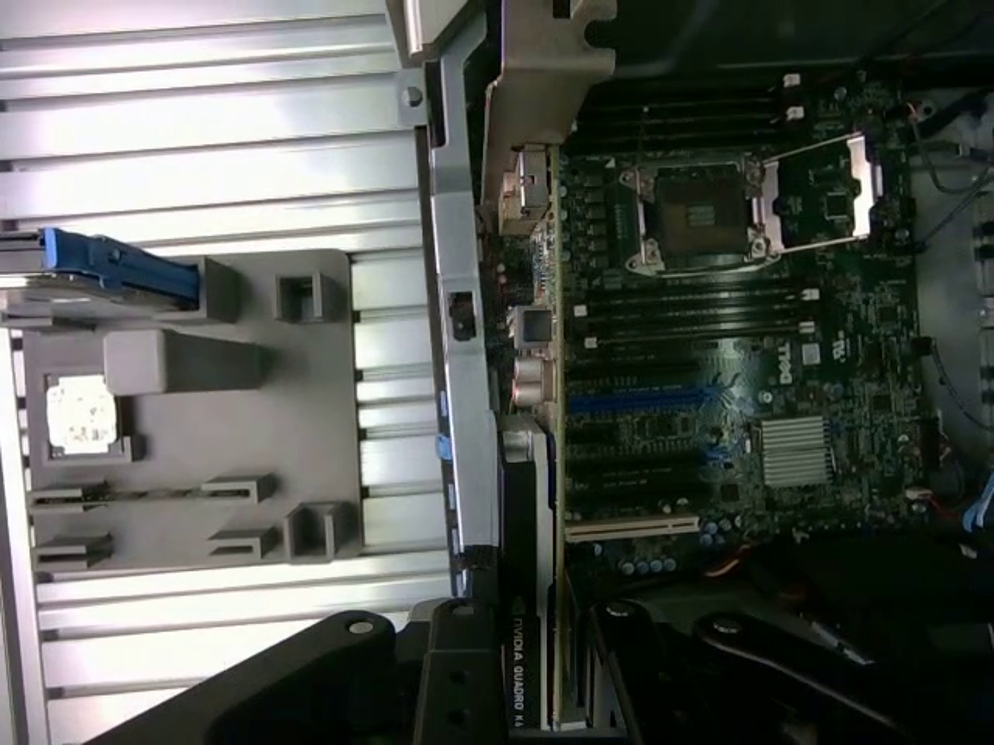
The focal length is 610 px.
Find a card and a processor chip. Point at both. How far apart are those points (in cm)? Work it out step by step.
Card: at (524, 530), depth ~ 14.4 cm
Processor chip: at (78, 416), depth ~ 39.0 cm
Difference across the image ~ 27.6 cm
Depth difference = 39.0 - 14.4 = 24.6 cm
Total distance = sqrt(difference across the image**2 + depth difference**2) = sqrt(27.6**2 + 24.6**2) = 37.0 cm
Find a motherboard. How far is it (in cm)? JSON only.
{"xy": [715, 311], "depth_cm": 39.8}
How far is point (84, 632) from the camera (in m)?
0.42
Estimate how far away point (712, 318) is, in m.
0.40
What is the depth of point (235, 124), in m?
0.41
